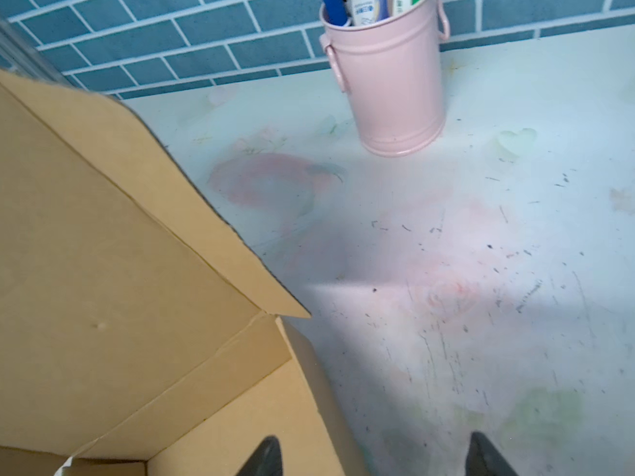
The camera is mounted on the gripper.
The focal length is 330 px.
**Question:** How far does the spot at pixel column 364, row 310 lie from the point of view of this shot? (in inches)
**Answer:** 9.9 inches

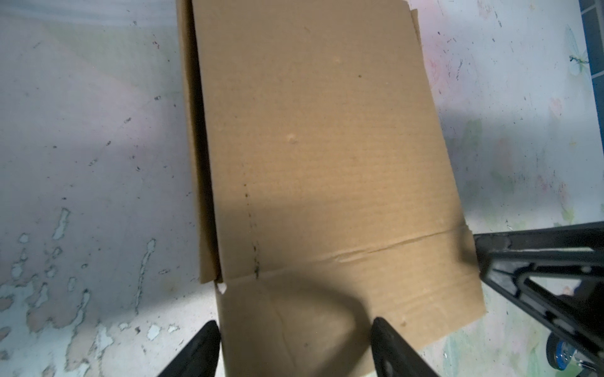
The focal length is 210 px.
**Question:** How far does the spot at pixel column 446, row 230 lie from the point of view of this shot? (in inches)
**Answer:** 4.7 inches

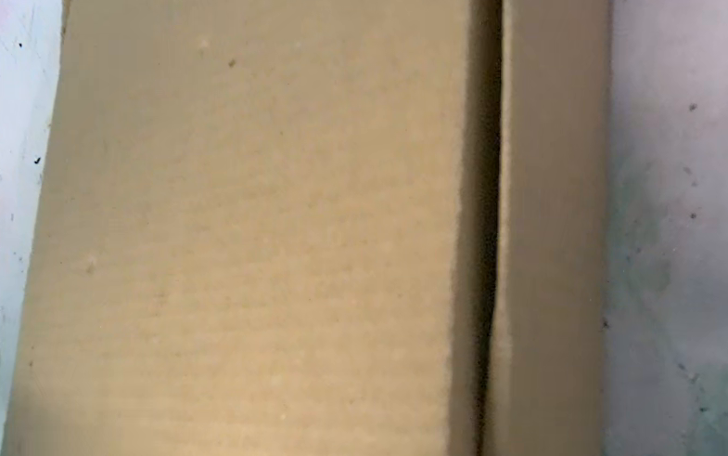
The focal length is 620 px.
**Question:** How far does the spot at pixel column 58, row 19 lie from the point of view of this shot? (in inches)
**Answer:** 14.6 inches

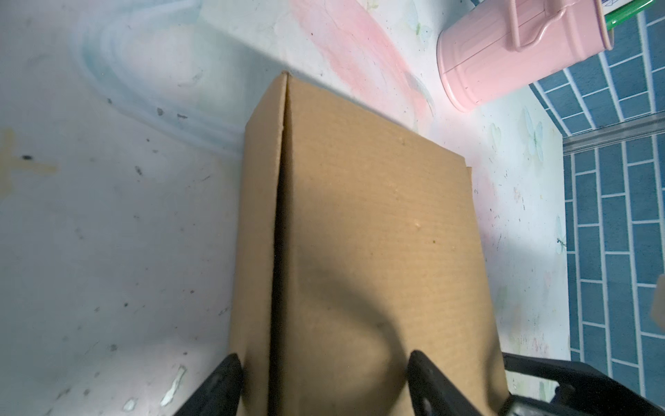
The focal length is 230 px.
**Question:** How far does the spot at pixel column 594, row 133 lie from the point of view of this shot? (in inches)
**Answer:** 22.7 inches

